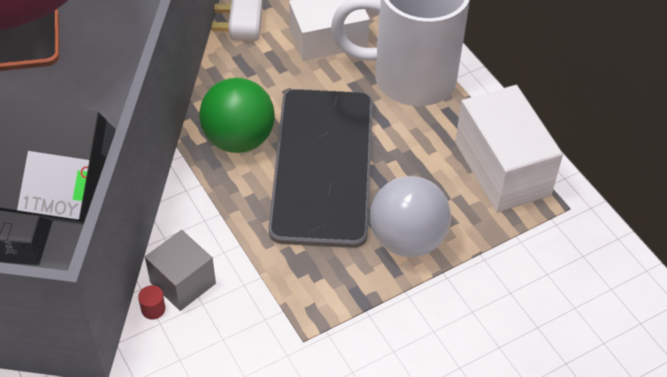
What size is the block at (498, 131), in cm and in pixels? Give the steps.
Physical size ≈ 8.9 cm
Endpoints: (477, 95), (539, 199)
Size in the image = sqrt((539 - 477)^2 + (199 - 95)^2) = 121 px
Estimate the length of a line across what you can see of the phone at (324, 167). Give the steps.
Physical size ≈ 7.1 cm
Endpoints: (275, 165), (369, 170)
Size in the image = sqrt((369 - 275)^2 + (170 - 165)^2) = 94 px
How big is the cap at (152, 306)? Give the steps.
Physical size ≈ 2.3 cm
Endpoints: (148, 286), (155, 319)
Size in the image = sqrt((155 - 148)^2 + (319 - 286)^2) = 34 px
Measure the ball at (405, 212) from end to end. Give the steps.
Physical size ≈ 5.5 cm
Endpoints: (381, 188), (438, 244)
Size in the image = sqrt((438 - 381)^2 + (244 - 188)^2) = 80 px
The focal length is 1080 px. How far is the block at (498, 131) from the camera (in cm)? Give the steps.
Depth = focal length * physical size / size in the image = 1080 * 8.9 / 121 = 79.4 cm
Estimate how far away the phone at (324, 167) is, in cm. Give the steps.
Depth = focal length * physical size / size in the image = 1080 * 7.1 / 94 = 81.6 cm
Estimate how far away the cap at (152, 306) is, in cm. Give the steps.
Depth = focal length * physical size / size in the image = 1080 * 2.3 / 34 = 73.1 cm
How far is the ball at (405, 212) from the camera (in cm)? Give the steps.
Depth = focal length * physical size / size in the image = 1080 * 5.5 / 80 = 74.2 cm
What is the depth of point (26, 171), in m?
0.713
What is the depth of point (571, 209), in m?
0.804
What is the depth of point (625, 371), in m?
0.721
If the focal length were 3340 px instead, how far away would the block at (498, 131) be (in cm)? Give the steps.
Depth = focal length * physical size / size in the image = 3340 * 8.9 / 121 = 245.7 cm
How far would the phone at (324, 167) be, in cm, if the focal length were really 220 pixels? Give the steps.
Depth = focal length * physical size / size in the image = 220 * 7.1 / 94 = 16.6 cm
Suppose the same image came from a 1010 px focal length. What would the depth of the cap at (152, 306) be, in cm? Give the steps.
Depth = focal length * physical size / size in the image = 1010 * 2.3 / 34 = 68.3 cm
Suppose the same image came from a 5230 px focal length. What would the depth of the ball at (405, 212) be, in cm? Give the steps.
Depth = focal length * physical size / size in the image = 5230 * 5.5 / 80 = 359.6 cm
